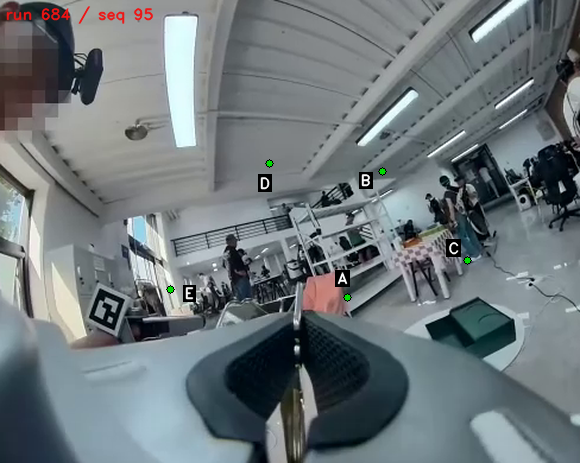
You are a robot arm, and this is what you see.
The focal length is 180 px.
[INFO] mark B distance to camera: 4.63 metres
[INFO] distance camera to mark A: 3.24 metres
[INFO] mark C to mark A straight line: 2.31 metres
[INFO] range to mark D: 2.98 metres
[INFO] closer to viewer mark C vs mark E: mark C
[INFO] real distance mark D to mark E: 6.18 metres
